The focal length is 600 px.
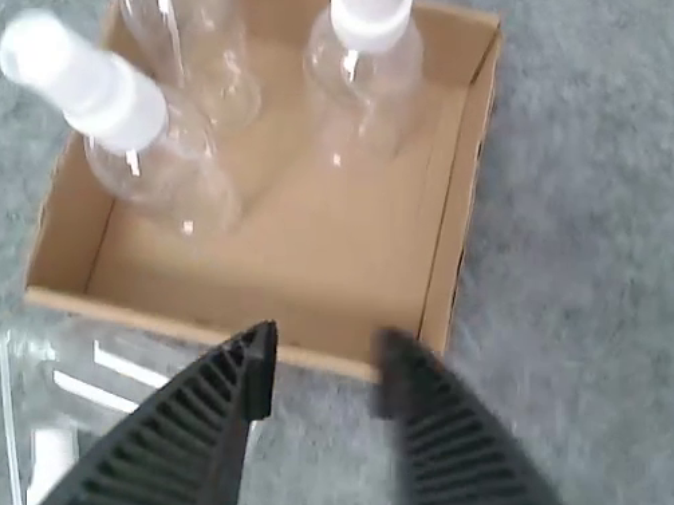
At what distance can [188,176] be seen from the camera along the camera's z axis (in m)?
0.209

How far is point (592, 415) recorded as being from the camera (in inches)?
10.99

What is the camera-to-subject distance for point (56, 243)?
24.8 centimetres

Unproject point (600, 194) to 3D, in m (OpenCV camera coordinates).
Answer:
(0.133, -0.029, 0.305)

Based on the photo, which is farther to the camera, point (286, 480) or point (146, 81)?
point (286, 480)

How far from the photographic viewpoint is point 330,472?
26.8 centimetres

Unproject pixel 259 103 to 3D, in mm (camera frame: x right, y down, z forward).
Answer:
(-39, -75, 305)

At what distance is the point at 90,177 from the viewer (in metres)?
0.263

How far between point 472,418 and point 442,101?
23.5 cm

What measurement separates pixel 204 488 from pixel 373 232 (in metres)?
0.214

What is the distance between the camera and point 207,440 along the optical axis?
0.323 ft

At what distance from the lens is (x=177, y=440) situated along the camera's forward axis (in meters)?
0.097

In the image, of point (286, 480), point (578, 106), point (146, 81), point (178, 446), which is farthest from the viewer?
point (578, 106)

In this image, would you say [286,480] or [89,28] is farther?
[89,28]

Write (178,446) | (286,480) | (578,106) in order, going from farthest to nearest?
(578,106), (286,480), (178,446)

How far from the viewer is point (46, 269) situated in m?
0.244

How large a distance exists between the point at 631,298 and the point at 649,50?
13.8 centimetres

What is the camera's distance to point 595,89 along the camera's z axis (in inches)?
12.57

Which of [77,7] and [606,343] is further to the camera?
[77,7]

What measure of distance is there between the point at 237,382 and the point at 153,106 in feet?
0.328

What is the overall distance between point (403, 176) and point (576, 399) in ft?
0.437

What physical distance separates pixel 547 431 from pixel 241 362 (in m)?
0.204

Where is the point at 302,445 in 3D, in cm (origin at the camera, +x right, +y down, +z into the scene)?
(-1.5, 8.6, 27.0)
